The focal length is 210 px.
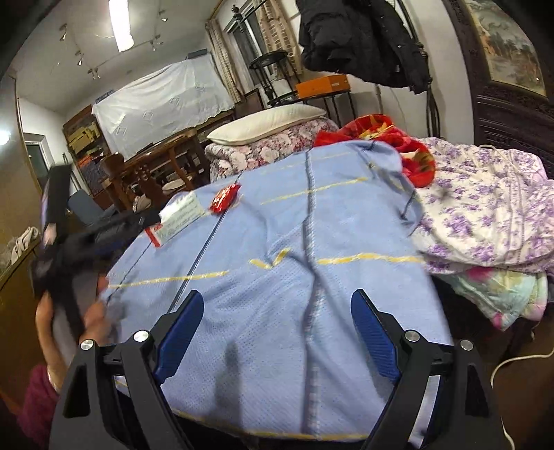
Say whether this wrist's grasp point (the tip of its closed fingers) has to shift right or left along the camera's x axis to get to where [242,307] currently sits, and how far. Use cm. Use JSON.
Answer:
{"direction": "left", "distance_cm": 3.0}

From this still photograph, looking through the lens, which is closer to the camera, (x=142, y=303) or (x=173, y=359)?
(x=173, y=359)

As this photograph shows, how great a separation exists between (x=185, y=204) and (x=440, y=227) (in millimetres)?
503

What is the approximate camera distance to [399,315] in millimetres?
116

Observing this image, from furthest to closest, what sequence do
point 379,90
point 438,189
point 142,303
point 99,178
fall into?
point 99,178, point 379,90, point 438,189, point 142,303

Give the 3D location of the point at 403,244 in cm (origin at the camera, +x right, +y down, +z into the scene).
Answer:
(10.8, 0.8, 16.2)

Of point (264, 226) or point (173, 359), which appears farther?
point (264, 226)

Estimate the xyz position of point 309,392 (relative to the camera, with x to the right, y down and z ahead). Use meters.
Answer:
(0.018, 0.089, 0.097)

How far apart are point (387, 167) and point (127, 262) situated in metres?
0.560

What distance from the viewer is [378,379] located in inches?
3.51

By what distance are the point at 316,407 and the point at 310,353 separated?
37 millimetres

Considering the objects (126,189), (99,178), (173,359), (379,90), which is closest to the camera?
(173,359)

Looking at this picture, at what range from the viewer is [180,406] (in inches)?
4.08

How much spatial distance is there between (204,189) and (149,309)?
0.362 m

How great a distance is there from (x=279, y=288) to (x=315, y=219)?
89mm

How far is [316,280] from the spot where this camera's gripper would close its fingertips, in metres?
0.043

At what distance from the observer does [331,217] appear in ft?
0.729

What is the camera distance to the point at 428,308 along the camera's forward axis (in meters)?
0.111

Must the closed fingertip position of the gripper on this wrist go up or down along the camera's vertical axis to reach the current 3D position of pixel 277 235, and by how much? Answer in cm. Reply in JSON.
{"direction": "up", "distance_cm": 3.7}

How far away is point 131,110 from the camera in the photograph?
206.8 centimetres

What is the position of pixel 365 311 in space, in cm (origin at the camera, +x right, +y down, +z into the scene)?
(4.4, 3.8, 9.6)

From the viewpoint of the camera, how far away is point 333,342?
0.389 feet

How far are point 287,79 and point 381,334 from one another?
2134mm

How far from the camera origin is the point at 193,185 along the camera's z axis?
3.709 ft

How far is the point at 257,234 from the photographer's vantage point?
0.249 m

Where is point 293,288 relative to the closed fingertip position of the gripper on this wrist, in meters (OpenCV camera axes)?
(0.010, 0.004, 0.033)

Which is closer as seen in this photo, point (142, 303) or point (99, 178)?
point (142, 303)
